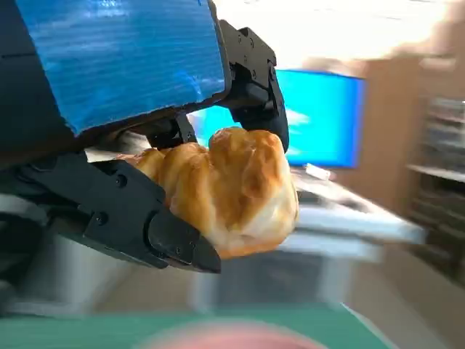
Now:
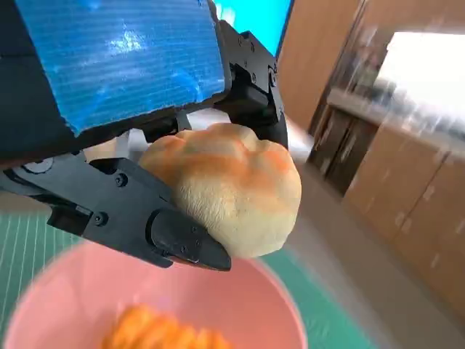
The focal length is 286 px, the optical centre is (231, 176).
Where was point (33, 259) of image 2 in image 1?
out of view
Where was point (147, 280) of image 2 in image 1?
out of view
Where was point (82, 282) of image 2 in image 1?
out of view
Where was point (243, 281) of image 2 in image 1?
out of view
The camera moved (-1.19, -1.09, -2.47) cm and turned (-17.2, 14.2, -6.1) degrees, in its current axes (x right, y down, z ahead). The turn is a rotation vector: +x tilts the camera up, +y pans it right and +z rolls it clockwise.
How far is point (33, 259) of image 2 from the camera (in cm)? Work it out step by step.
Match in image 1: out of view, so can't triangulate
Depth ≈ 32.4 cm
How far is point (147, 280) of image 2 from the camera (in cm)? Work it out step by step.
Match in image 1: out of view, so can't triangulate
Depth ≈ 28.4 cm
